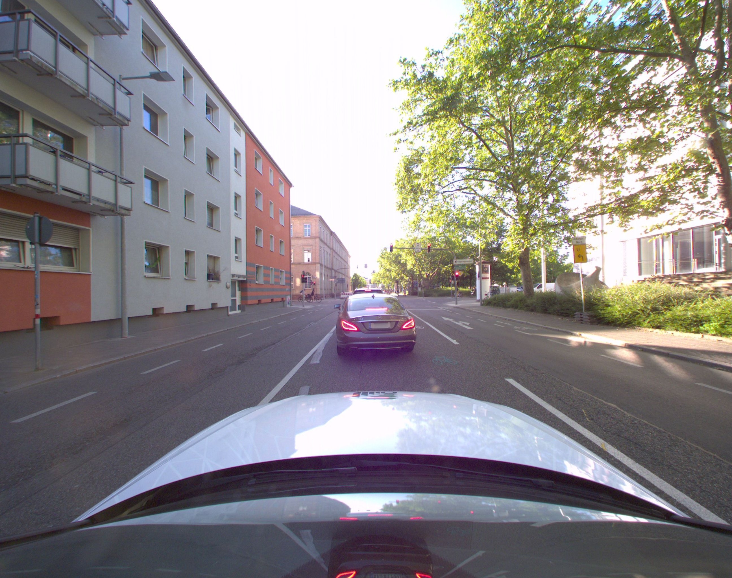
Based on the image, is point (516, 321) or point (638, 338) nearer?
point (638, 338)

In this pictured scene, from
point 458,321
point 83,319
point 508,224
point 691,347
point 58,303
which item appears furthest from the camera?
point 508,224

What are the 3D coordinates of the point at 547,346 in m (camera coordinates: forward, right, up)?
(7.24, 4.67, -1.54)

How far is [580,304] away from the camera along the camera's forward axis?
1171 cm

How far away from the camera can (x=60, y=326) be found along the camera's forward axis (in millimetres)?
7538

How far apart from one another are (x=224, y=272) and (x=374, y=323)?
12909mm

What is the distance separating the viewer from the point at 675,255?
2105 cm

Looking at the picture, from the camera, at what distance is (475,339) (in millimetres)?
8328

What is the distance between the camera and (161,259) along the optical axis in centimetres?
1139

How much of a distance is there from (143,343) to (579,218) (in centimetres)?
2212

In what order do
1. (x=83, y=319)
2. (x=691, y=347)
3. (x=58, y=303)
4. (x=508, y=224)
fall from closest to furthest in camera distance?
(x=691, y=347) → (x=58, y=303) → (x=83, y=319) → (x=508, y=224)

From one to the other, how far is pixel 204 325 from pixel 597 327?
51.7ft

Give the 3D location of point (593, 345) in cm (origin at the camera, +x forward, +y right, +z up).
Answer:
(737, 598, -155)

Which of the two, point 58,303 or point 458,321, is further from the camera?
point 458,321

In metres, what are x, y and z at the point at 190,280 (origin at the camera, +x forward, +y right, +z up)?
(12.70, -8.36, 0.32)

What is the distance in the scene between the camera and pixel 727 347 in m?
6.34

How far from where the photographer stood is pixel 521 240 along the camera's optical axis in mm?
14866

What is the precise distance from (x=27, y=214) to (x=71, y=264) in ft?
6.15

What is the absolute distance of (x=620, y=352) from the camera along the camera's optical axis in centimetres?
662

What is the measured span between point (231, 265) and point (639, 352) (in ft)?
59.3

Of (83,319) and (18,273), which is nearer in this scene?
(18,273)

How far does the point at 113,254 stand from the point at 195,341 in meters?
3.85

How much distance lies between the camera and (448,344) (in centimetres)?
745
